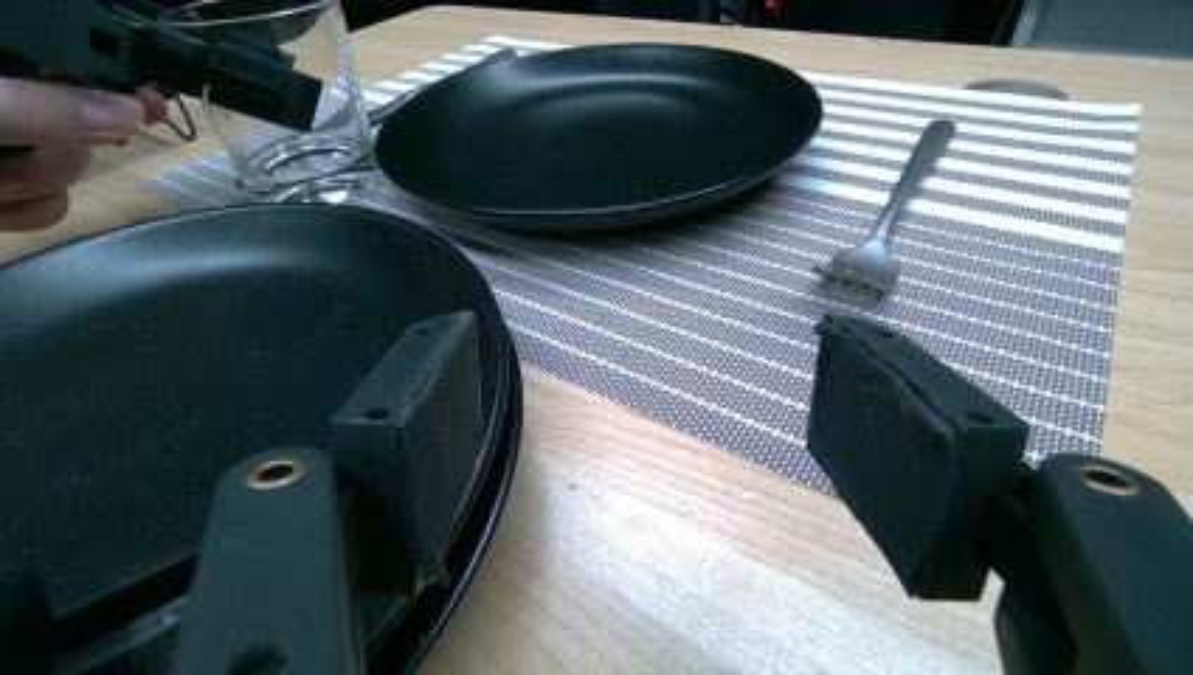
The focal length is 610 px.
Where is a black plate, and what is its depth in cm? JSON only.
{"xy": [586, 139], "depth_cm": 31.3}
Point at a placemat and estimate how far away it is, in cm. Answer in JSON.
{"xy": [668, 313], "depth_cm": 21.3}
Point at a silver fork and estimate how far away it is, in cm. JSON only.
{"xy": [862, 265], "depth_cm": 21.8}
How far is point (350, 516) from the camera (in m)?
0.07
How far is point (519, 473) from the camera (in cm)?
16.8
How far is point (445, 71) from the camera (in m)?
0.45
